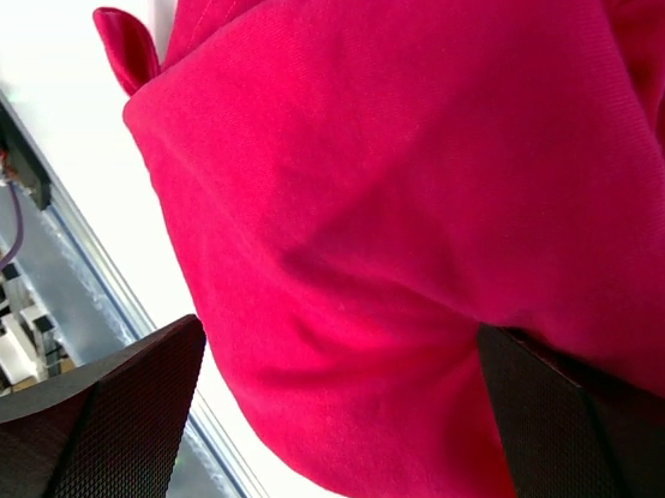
Query: Lateral shift needed to align the end effector with the crimson t-shirt at pixel (x=418, y=216) in centimetres? Count right as positive.
Result: +2.0
Query: Tell me how far into the scene the crimson t-shirt at pixel (x=418, y=216) sits, measured from the camera. Use centimetres.
Result: 11.5
